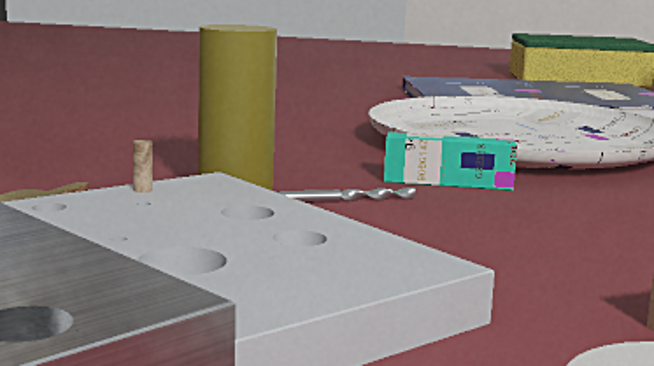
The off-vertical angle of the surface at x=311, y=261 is 90°.
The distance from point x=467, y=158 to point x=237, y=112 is 11.4cm.
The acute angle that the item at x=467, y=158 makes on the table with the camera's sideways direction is 7°.
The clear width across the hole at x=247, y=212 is 1.8cm.
